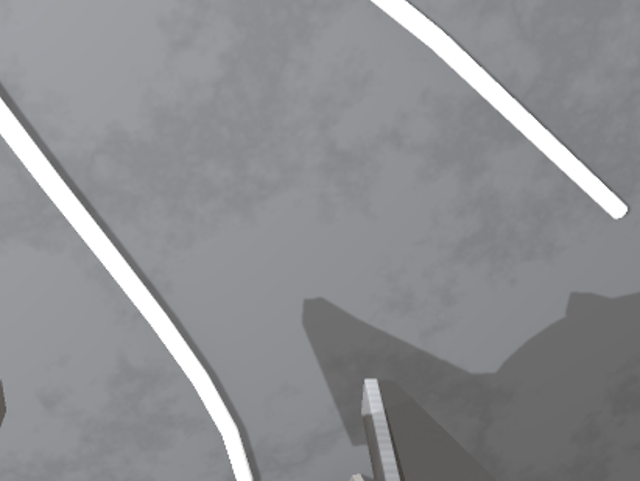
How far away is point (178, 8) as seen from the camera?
19.3cm

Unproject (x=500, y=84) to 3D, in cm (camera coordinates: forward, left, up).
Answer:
(22.6, -4.6, 4.0)

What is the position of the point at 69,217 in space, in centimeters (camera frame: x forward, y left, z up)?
(20.1, 6.0, 0.6)

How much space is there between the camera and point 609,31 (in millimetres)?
229

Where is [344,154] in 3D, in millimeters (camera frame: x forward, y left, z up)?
(221, -6, 22)

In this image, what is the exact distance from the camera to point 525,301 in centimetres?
26.0

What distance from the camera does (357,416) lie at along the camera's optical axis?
26.0cm

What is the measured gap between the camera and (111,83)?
19.5cm

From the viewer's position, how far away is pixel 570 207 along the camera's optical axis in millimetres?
249

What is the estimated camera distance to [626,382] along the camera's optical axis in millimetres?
287

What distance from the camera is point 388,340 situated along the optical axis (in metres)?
0.25

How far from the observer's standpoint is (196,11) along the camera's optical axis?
0.20m
